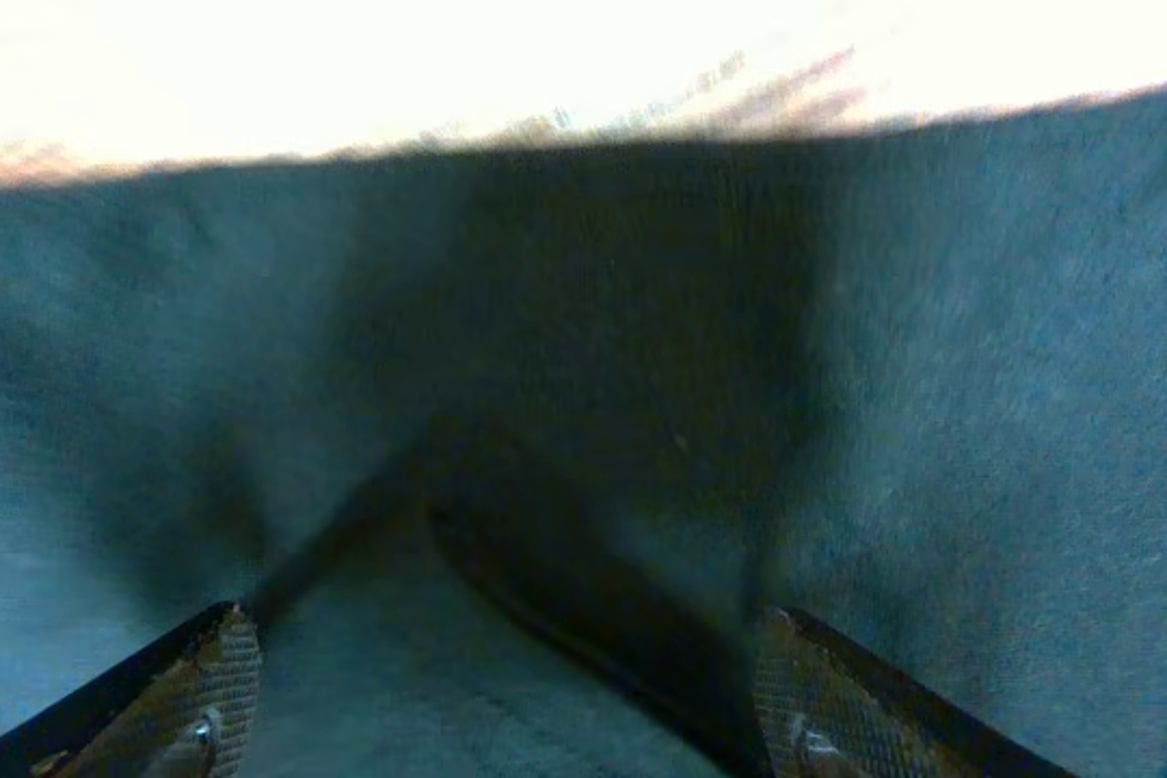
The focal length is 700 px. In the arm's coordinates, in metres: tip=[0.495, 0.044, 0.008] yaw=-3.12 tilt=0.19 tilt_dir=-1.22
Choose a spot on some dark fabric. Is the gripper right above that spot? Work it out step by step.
Dark fabric: at (839, 344)
Where the gripper would land: (508, 592)
Error right in the picture ≈ 0.045 m
Error up in the picture ≈ 0.040 m
Picture right, in the arm's axes = (cos(yaw), sin(yaw)) = (cos(-3.12), sin(-3.12)) = (-1.000, -0.022)
Picture up, in the arm's axes = (-sin(yaw), cos(yaw)) = (0.022, -1.000)
Move = error right × picture right + error up × picture up = 0.045 × (-1.000, -0.022) + 0.040 × (0.022, -1.000) = (-0.044, -0.041) m
Goal = tip + move = (0.495, 0.044) + (-0.044, -0.041) = (0.451, 0.003) m
Length of the move = √((-0.044)² + (-0.041)²) = 0.060 m
Lined up (within 0.02 m)? 0.060 ≥ 0.02, so no
